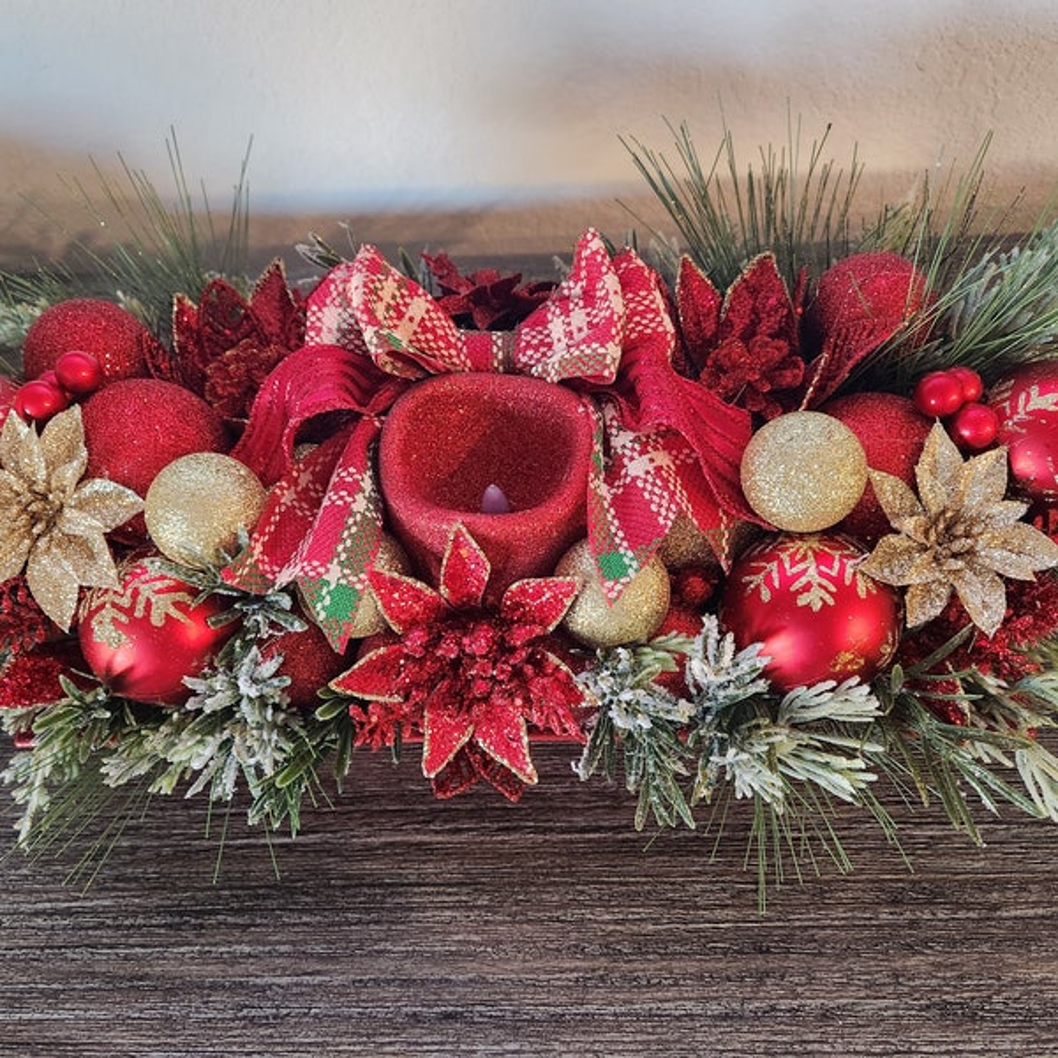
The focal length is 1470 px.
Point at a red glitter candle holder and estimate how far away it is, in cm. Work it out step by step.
Position in the image: (480, 459)
Endpoints: (381, 439), (586, 499)
Apparent size = √((586 − 381)² + (499 − 439)²) = 214 px
Actual size ≈ 8.7 cm
Distance from the camera = focal length × actual size ÷ apparent size = 1470 × 8.7 ÷ 214 = 59.8 cm
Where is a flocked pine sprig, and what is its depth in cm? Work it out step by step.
Position in the image: (221, 737)
Endpoints: (110, 783), (295, 709)
Apparent size = √((295 − 110)² + (783 − 709)²) = 199 px
Actual size ≈ 8.0 cm
Distance from the camera = focal length × actual size ÷ apparent size = 1470 × 8.0 ÷ 199 = 59.1 cm
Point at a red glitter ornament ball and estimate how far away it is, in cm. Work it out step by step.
Position in the image: (812, 610)
Endpoints: (729, 575), (896, 646)
Apparent size = √((896 − 729)² + (646 − 575)²) = 181 px
Actual size ≈ 7.2 cm
Distance from the camera = focal length × actual size ÷ apparent size = 1470 × 7.2 ÷ 181 = 58.5 cm
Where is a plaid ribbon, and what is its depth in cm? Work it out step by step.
Position in the image: (424, 341)
Endpoints: (233, 454), (741, 411)
Apparent size = √((741 − 233)² + (454 − 411)²) = 510 px
Actual size ≈ 20.9 cm
Distance from the camera = focal length × actual size ÷ apparent size = 1470 × 20.9 ÷ 510 = 60.2 cm
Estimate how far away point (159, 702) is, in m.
0.606
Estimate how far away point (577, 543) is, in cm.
59.3
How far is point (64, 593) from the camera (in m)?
0.597
